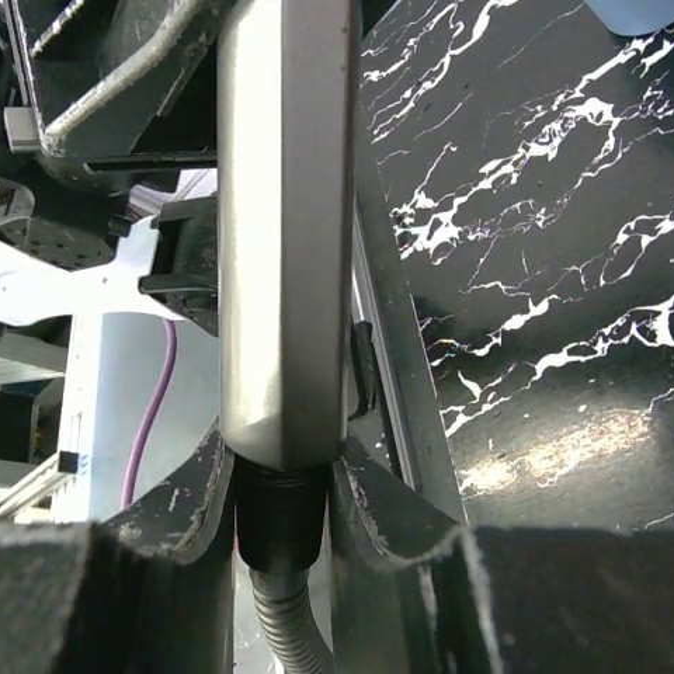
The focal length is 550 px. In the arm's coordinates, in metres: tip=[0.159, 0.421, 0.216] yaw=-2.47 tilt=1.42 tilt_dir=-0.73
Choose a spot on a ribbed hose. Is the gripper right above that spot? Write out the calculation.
Ribbed hose: at (295, 639)
Going straight down, the gripper lands at: (582, 506)
Offset right in the image: about 0.000 m
Offset up in the image: about -0.054 m
Image right, in the arm's axes = (cos(yaw), sin(yaw)) = (cos(-2.47), sin(-2.47)) = (-0.783, -0.622)
Image up, in the arm's axes = (-sin(yaw), cos(yaw)) = (0.622, -0.783)
Move = offset right * image right + offset up * image up = 0.000 * (-0.783, -0.622) + (-0.054) * (0.622, -0.783) = (-0.034, 0.042) m
New position = tip + move = (0.159, 0.421) + (-0.034, 0.042) = (0.125, 0.463) m
Distance to move = sqrt((-0.034)^2 + 0.042^2) = 0.054 m
Lined up (within 0.02 m)? 0.054 >= 0.02, so no
